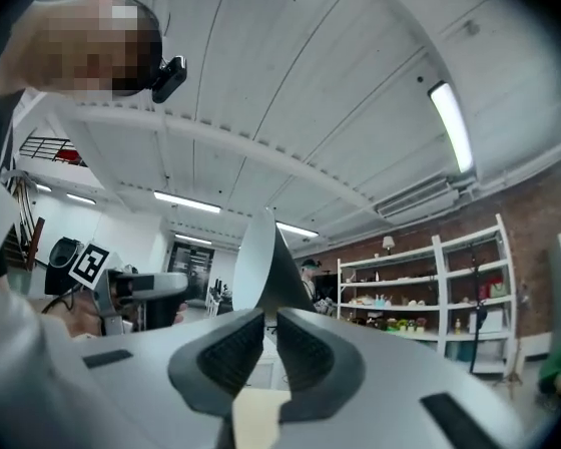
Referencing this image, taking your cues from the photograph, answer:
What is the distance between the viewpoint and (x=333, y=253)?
4.205 metres

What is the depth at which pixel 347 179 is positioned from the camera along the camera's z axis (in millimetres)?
2215

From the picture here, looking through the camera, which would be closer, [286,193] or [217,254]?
[286,193]

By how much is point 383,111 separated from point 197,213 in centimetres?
408.7

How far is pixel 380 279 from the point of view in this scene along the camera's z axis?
2733 millimetres

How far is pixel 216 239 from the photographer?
4799mm

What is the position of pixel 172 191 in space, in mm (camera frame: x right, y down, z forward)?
(-2266, -724, 2739)

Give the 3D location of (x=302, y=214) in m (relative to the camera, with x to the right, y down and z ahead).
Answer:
(0.487, -0.216, 3.398)

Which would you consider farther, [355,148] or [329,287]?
[329,287]

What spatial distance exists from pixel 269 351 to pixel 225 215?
314.9 centimetres

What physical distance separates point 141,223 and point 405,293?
634.1 cm

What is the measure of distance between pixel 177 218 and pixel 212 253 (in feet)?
5.264

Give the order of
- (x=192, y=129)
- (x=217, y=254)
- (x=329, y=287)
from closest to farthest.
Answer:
(x=192, y=129) < (x=329, y=287) < (x=217, y=254)

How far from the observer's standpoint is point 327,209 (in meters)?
3.101

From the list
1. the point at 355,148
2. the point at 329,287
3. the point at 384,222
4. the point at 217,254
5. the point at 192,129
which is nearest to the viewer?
the point at 192,129

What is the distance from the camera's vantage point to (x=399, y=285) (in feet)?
7.443

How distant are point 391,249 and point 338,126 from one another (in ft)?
8.666

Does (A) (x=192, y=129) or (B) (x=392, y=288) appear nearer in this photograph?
(A) (x=192, y=129)

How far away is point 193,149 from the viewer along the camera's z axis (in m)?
1.794

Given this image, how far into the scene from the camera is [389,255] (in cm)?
239.2

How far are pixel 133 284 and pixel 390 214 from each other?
311.6 cm

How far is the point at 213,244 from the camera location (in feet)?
15.530

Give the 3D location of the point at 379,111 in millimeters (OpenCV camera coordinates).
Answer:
(999, -1140, 1196)
